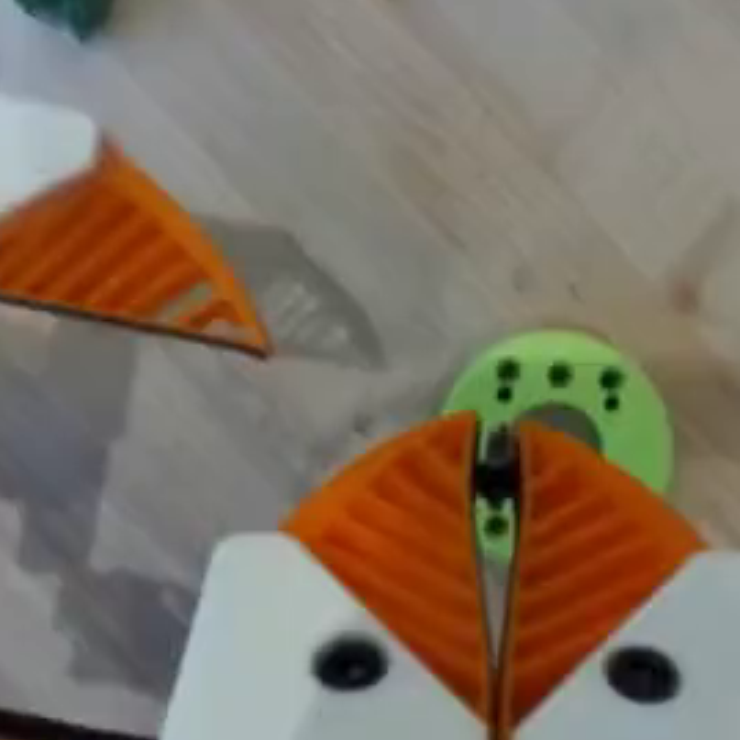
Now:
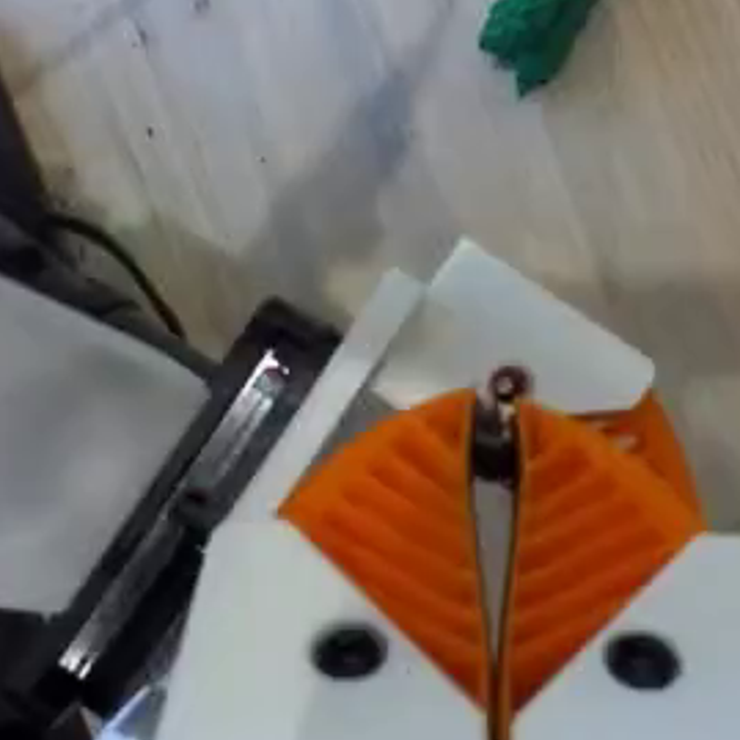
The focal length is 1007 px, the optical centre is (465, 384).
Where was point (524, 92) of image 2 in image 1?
[84, 37]
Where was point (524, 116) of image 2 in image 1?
[95, 60]
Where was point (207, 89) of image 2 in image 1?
out of view
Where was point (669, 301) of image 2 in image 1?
[303, 174]
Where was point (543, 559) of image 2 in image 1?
on the gripper
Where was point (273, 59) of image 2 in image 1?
out of view
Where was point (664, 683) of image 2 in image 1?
on the gripper
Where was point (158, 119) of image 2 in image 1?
out of view
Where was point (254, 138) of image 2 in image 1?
out of view
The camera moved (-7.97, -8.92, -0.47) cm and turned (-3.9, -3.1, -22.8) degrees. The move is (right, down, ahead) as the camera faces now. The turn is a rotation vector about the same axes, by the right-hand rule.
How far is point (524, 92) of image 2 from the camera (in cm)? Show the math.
Match in image 1: (84, 37)
Lens distortion: small
With the camera's turn undone = (84, 37) rotated by (3.9, 3.1, 22.8) degrees = (312, -147)
Parallax in y = -147 − 92 = -239 px
Pixels from centre = -147 − 384 = -531 px
Depth = (focal length × move down − pixels from centre × move ahead) / parallax = (1007 × (-8.92) − (-531) × (-0.47)) / (-239) = (-8982.44 − 249.57) / (-239) = -9232.01 / (-239) = 38.6 cm
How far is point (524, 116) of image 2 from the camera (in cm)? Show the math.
Match in image 1: (95, 60)
Lens distortion: small
With the camera's turn undone = (95, 60) rotated by (3.9, 3.1, 22.8) degrees = (314, -121)
Parallax in y = -121 − 116 = -237 px
Pixels from centre = -121 − 384 = -505 px
Depth = (focal length × move down − pixels from centre × move ahead) / parallax = (1007 × (-8.92) − (-505) × (-0.47)) / (-237) = (-8982.44 − 237.35) / (-237) = -9219.79 / (-237) = 38.9 cm
